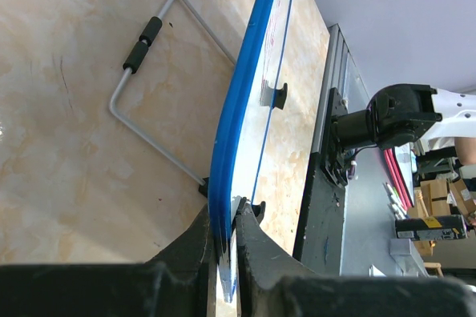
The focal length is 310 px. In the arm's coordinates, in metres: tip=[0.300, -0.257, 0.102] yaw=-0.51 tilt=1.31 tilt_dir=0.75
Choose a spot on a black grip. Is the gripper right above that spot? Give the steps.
Black grip: at (140, 50)
Going straight down, the gripper lands at: (123, 226)
Offset right in the image ~ -0.004 m
Offset up in the image ~ 0.133 m
Image right, in the arm's axes = (cos(yaw), sin(yaw)) = (cos(-0.51), sin(-0.51)) = (0.873, -0.488)
Image up, in the arm's axes = (-sin(yaw), cos(yaw)) = (0.488, 0.873)
Move = offset right * image right + offset up * image up = -0.004 * (0.873, -0.488) + 0.133 * (0.488, 0.873) = (0.061, 0.118) m
New position = tip + move = (0.300, -0.257) + (0.061, 0.118) = (0.361, -0.139) m
Distance to move = sqrt(0.061**2 + 0.118**2) = 0.133 m
Lined up (within 0.02 m)? 0.133 >= 0.02, so no
